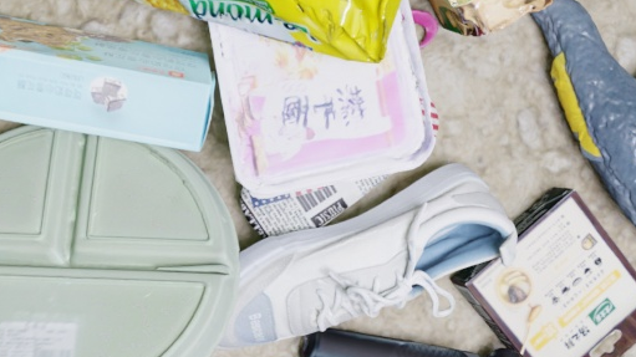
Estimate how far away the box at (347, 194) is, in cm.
84.4
